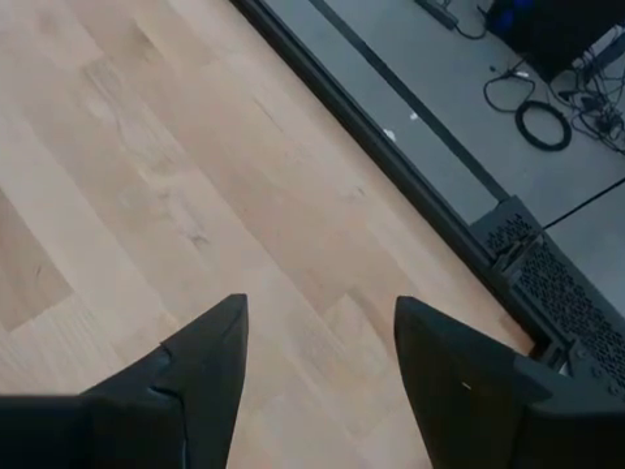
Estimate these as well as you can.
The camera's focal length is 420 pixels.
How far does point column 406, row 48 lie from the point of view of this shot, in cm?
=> 193.1 cm.
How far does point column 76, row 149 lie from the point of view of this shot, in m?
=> 0.337 m.
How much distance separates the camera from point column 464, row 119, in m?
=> 1.866 m.
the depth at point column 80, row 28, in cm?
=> 38.6 cm.
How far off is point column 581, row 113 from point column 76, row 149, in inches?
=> 93.6 in.
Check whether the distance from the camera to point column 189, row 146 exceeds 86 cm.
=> No.
